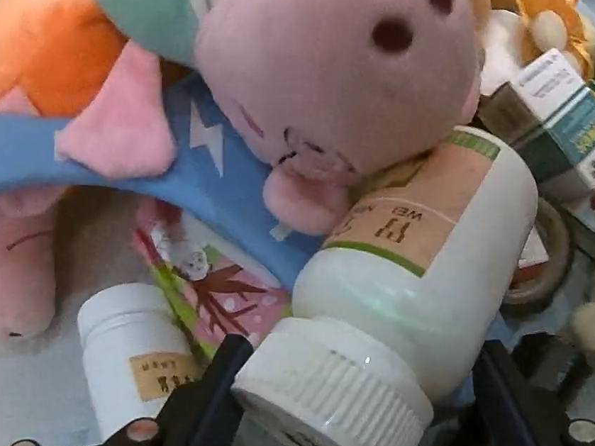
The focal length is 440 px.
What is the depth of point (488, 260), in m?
0.105
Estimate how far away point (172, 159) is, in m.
0.150
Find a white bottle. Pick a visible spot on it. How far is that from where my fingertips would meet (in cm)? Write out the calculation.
Where the fingertips would meet: at (357, 346), depth ≈ 13.1 cm
White bottle: at (401, 292), depth ≈ 9.2 cm
Forward = object depth − fingertip depth = 9.2 − 13.1 = -3.9 cm
Right of the fingertips ≈ 0.9 cm
Down from the fingertips ≈ -2.2 cm
Total distance = √(forward² + right² + down²) = √((-3.9)² + 0.9² + (-2.2)²) = 4.6 cm
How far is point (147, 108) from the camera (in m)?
0.145
